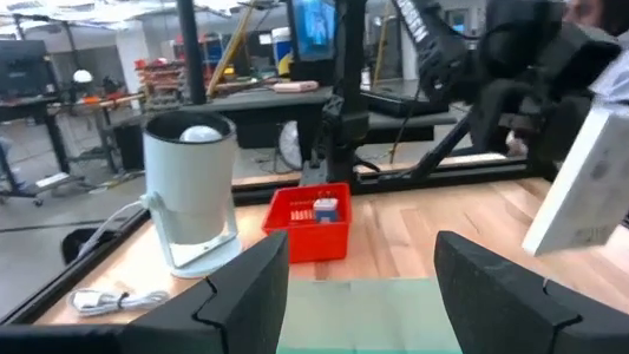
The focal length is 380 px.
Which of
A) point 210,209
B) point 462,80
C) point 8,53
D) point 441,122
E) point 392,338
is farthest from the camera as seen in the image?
point 8,53

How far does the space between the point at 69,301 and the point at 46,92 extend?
389.6 centimetres

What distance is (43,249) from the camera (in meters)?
2.64

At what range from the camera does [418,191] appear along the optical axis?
0.68 metres

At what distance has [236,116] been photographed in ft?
3.53

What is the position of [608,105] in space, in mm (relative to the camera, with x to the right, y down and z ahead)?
(188, -46, 235)

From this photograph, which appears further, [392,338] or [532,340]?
[392,338]

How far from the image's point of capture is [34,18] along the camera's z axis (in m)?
4.05

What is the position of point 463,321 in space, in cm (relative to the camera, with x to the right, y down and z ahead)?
(3.5, 3.4, 8.7)

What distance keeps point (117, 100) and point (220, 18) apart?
58.24 inches

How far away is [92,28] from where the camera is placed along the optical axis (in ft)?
13.64

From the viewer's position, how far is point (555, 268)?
40.7 cm

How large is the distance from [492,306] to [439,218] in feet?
1.68

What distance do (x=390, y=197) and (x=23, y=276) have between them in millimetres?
2557

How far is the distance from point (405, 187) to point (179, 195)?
40.0cm

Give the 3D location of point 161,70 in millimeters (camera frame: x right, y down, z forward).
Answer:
(-1539, -1074, 3906)

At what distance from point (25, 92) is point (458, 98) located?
161.76 inches

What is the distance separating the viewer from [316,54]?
111.4cm

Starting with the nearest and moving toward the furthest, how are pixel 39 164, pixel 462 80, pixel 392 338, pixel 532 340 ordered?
1. pixel 532 340
2. pixel 392 338
3. pixel 462 80
4. pixel 39 164

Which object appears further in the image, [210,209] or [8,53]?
[8,53]

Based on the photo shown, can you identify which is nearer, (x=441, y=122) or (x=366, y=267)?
(x=366, y=267)

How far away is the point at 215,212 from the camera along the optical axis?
19.29 inches

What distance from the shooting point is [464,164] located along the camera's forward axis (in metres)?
0.72
